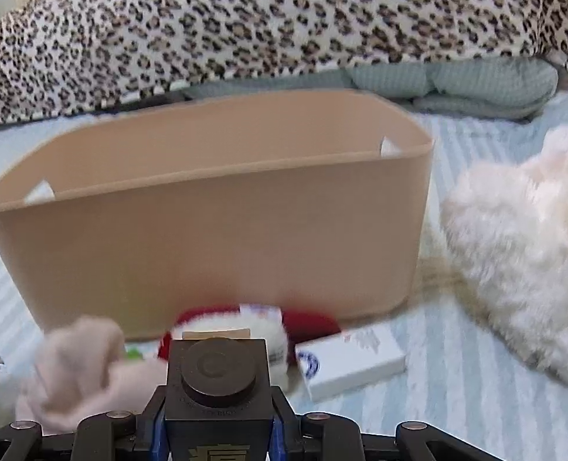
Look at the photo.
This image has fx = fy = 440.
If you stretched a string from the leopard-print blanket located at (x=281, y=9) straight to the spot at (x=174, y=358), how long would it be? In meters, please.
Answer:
0.669 m
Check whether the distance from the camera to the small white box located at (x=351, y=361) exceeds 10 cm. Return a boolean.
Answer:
true
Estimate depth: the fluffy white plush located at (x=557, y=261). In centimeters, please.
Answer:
22.2 cm
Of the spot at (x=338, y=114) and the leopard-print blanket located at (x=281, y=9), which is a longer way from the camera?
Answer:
the leopard-print blanket located at (x=281, y=9)
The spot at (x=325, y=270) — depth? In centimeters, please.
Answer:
25.4 cm
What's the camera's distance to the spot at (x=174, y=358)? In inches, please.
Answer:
4.5 in
